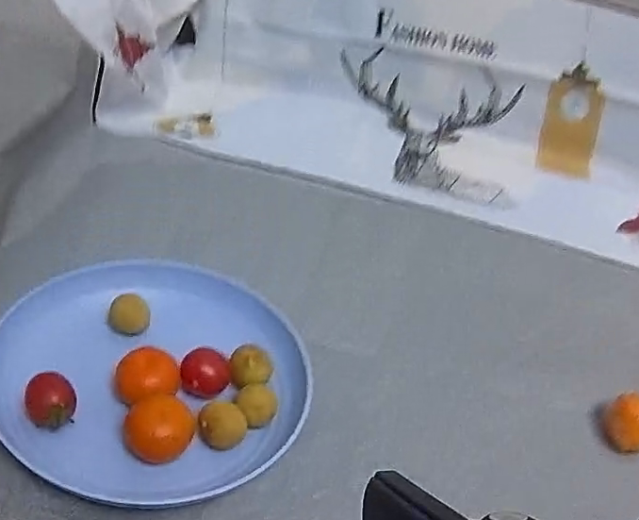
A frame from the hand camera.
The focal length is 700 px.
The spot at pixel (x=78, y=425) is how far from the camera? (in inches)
Depth: 14.6 inches.
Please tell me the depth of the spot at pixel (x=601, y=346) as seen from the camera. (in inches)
Its depth is about 20.0 inches.
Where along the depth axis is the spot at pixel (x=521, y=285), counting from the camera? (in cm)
The spot at pixel (x=521, y=285) sits about 55.7 centimetres away.
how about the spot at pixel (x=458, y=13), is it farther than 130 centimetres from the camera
no
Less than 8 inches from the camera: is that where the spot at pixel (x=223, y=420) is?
no
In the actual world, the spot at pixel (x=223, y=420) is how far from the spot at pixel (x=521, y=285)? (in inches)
About 11.5 inches, straight-line.
